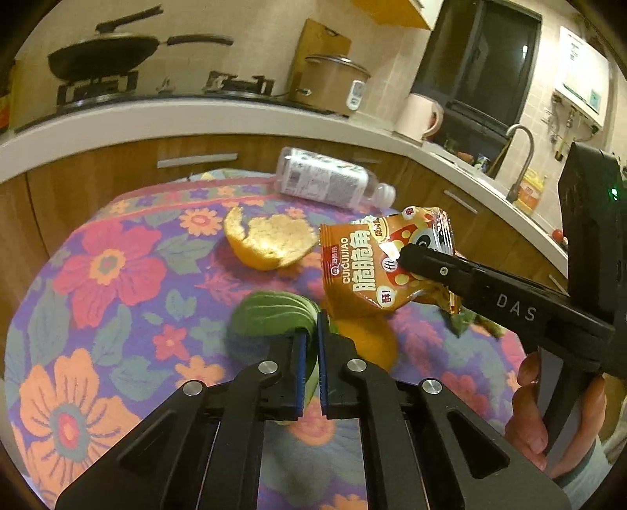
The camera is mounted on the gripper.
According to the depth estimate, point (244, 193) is 12.5 in from the camera.
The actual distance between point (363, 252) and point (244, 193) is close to 8.5 in.
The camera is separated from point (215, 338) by 6.0 in.
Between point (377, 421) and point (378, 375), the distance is 0.8 in.
